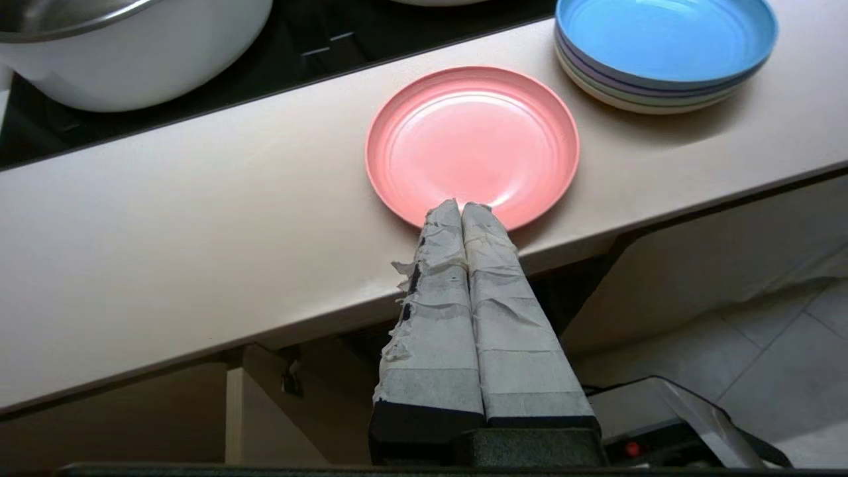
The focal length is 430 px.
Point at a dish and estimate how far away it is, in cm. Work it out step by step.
Position in the image: (472, 142)
Edges: (366, 143), (579, 151)
Size in pixels = sqrt((579 - 366)^2 + (151 - 143)^2) = 213 px
Real size ≈ 20.2 cm
Distance from the camera = focal length * real size / size in pixels = 430 * 20.2 / 213 = 40.8 cm
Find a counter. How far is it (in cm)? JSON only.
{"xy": [198, 218], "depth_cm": 43.5}
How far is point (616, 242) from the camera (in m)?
0.450
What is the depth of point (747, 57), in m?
0.405
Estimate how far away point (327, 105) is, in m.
0.483
